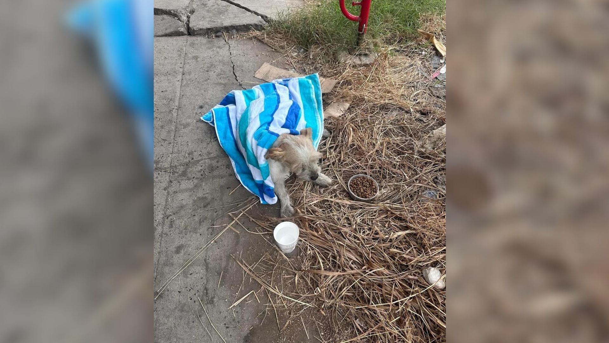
Depth-wise, which is further back, the small tan dog or the cardboard scrap near (284, 74)? Use a full sentence.
Between the small tan dog and the cardboard scrap near (284, 74), the greater distance from the camera belongs to the cardboard scrap.
Is the blue striped towel's width under 0.2 m?
no
What depth would a depth sensor at the camera report for the blue striped towel? In metres, please. Use a full sentence.
In this image, the depth of the blue striped towel is roughly 1.6 m.
Sanity check: how long is the cardboard scrap near (284, 74) really? In metres, please. Use a full sentence.
The longest side of the cardboard scrap near (284, 74) is approximately 0.4 m.
